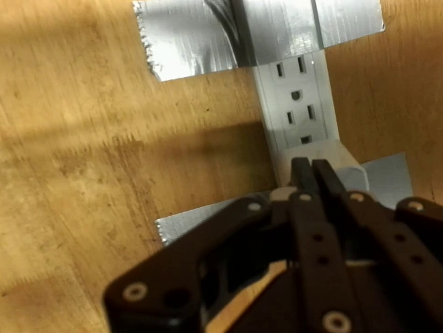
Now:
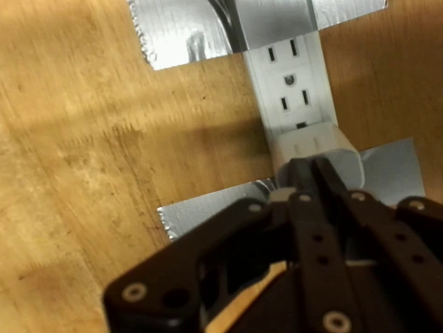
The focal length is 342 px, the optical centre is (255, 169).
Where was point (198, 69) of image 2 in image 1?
[203, 82]
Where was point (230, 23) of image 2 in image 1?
[237, 39]
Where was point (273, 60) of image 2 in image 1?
[280, 76]
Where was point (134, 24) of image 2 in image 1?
[141, 35]
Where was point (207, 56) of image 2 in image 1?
[213, 69]
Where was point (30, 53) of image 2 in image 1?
[29, 60]
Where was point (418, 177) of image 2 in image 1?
[408, 190]
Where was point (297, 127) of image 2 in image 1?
[302, 141]
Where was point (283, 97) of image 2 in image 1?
[289, 111]
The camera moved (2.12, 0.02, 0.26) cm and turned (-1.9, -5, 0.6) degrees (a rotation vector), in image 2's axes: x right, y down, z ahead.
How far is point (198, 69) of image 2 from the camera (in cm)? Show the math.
Match in image 1: (203, 82)
Lens distortion: small
With the camera's turn undone = (203, 82) rotated by (1.9, 5, -0.6) degrees = (232, 71)
Parallax in x = 232 - 198 = 34 px
Pixels from centre = 232 - 255 = -23 px
Depth = (focal length × move right - pixels from centre × move ahead) / parallax = (342 × 2.12 - (-23) × 0.26) / 34 = (725.04 - (-5.98)) / 34 = 731.02 / 34 = 21.5 cm
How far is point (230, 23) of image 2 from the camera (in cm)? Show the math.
Match in image 1: (237, 39)
Lens distortion: small
With the camera's turn undone = (237, 39) rotated by (1.9, 5, -0.6) degrees = (265, 26)
Parallax in x = 265 - 230 = 35 px
Pixels from centre = 265 - 255 = 10 px
Depth = (focal length × move right - pixels from centre × move ahead) / parallax = (342 × 2.12 - 10 × 0.26) / 35 = (725.04 - 2.6) / 35 = 722.44 / 35 = 20.6 cm
